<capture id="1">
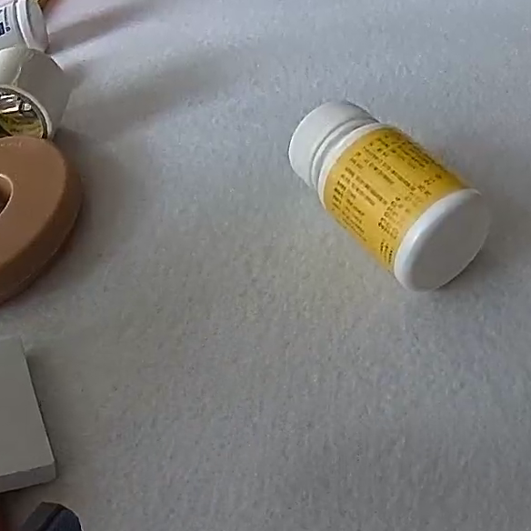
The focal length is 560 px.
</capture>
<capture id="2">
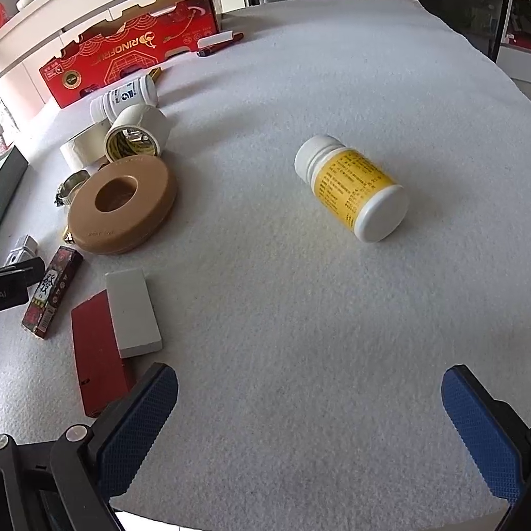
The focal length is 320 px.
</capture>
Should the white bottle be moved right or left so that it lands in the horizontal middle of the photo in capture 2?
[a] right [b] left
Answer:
[b]
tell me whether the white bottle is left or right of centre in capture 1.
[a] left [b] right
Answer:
[b]
